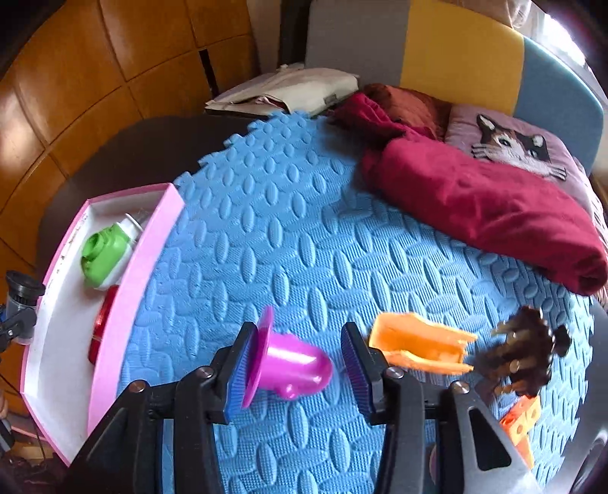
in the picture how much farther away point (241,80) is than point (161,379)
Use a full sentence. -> The difference in camera distance, point (241,80) minus point (161,379), is 806 mm.
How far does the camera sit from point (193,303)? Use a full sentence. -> The depth of point (193,303) is 163 mm.
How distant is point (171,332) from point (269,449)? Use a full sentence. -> distance from point (269,449) to point (171,332) is roughly 109 mm
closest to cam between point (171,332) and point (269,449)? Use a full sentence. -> Looking at point (171,332) and point (269,449), what sits nearer the lens is point (269,449).
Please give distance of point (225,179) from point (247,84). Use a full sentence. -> The actual distance between point (225,179) and point (247,84) is close to 573 mm.
